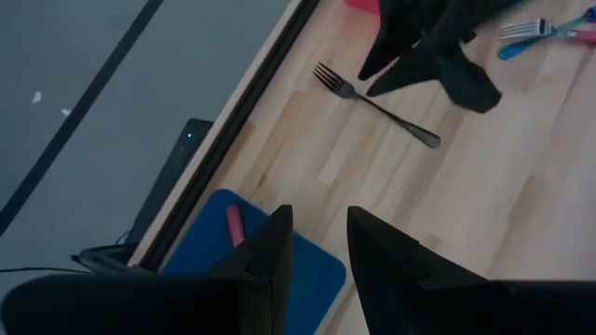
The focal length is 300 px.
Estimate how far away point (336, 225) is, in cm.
41.0
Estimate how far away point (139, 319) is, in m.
0.036
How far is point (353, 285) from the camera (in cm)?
39.5
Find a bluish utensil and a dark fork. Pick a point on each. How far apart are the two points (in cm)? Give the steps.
Bluish utensil: pixel (516, 47), depth ≈ 44.2 cm
Dark fork: pixel (330, 78), depth ≈ 44.8 cm
Gap in the image plane ≈ 28.0 cm
Depth gap = 44.8 − 44.2 = 0.6 cm
Distance = √(gap in the image plane² + depth gap²) = √(28.0² + 0.6²) = 28.0 cm
